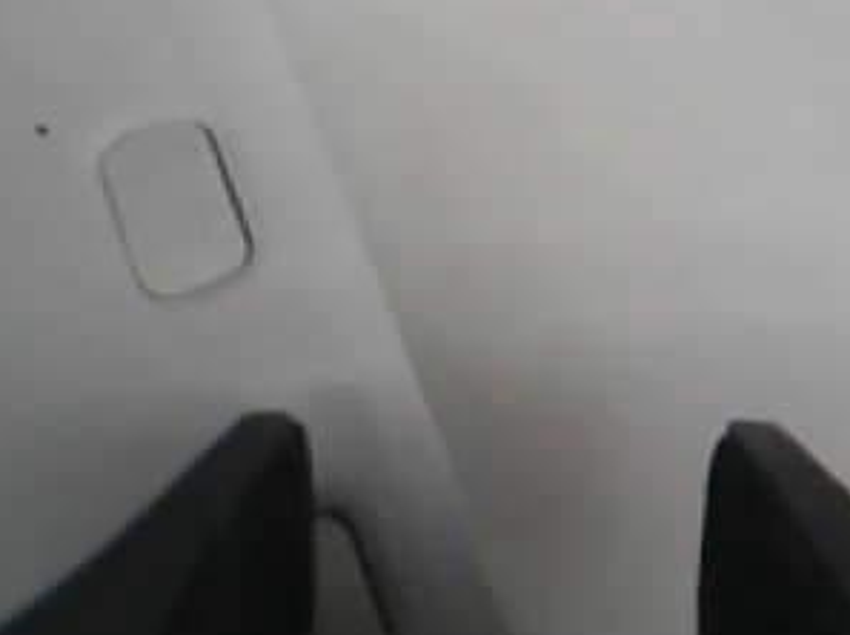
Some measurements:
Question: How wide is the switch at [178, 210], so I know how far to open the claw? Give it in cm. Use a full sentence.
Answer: The switch at [178, 210] is approximately 1.1 centimeters in width.

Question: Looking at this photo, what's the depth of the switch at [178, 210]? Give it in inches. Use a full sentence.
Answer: The depth of the switch at [178, 210] is 5.3 inches.

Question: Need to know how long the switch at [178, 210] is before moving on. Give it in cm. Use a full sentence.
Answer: At full length, the switch at [178, 210] measures close to 1.7 centimeters.

